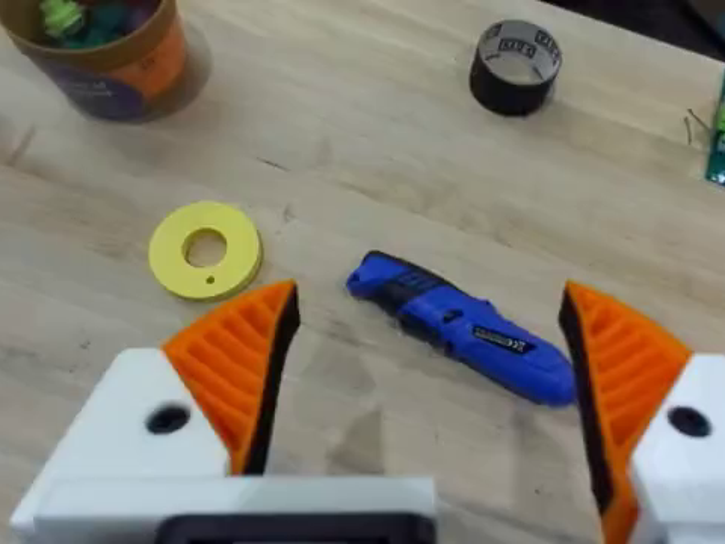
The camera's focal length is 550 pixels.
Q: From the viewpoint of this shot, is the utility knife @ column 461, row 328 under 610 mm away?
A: Yes.
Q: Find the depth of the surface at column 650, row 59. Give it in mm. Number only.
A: 583
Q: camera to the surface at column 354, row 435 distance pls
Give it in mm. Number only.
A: 438
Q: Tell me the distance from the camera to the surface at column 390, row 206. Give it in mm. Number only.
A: 512
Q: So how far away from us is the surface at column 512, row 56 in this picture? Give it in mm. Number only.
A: 525
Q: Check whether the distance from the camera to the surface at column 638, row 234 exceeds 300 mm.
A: Yes.
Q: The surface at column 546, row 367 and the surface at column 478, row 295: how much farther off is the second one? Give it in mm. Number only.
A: 67
